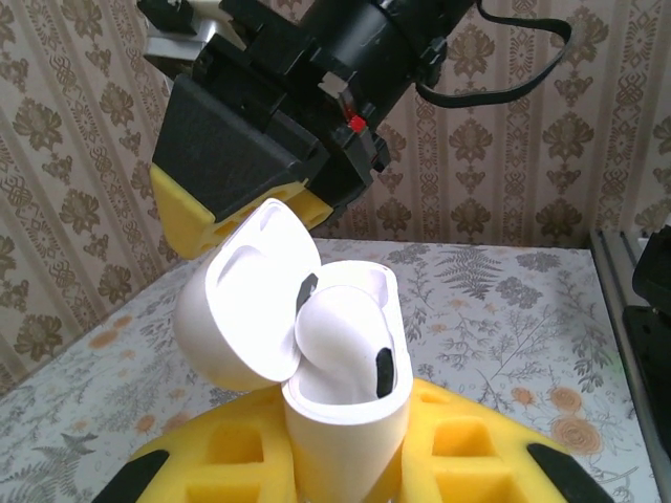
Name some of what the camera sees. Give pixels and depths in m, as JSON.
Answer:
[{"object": "case lid", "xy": [246, 299], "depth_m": 0.066}, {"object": "white charging case", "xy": [346, 419], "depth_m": 0.058}]

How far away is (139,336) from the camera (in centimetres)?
59.2

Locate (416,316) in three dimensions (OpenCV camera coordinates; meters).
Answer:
(0.103, 0.086, 0.540)

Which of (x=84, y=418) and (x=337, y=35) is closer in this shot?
(x=337, y=35)

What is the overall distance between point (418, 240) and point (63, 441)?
617 mm

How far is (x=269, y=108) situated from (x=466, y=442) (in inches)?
4.90

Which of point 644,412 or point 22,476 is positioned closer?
point 644,412

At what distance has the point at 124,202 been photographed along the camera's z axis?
28.12 inches

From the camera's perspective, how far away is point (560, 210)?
66.3 cm

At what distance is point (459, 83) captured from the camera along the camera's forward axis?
628mm

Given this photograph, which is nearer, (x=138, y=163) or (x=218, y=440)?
(x=218, y=440)

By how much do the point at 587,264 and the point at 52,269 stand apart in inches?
30.97

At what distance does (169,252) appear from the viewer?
815mm

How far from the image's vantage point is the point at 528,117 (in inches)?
24.16

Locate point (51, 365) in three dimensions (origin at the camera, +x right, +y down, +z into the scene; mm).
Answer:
(-400, 157, 563)

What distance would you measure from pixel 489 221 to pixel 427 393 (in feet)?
2.26

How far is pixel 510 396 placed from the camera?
408 mm

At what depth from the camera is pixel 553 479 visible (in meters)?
0.05
